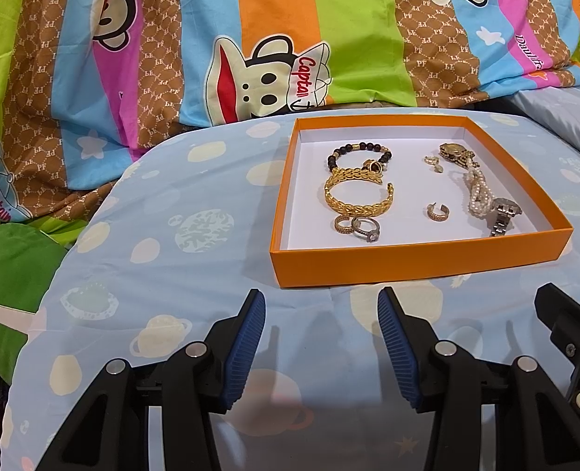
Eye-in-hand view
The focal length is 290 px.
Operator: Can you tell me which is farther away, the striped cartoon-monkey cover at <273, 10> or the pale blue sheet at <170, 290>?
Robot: The striped cartoon-monkey cover
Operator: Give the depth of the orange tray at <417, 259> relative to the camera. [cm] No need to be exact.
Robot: 15 cm
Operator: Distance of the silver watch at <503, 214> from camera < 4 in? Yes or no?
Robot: No
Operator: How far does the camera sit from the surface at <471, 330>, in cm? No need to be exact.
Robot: 13 cm
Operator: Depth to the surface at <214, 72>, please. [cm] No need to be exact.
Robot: 41 cm
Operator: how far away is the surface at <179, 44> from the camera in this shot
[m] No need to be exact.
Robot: 0.41 m
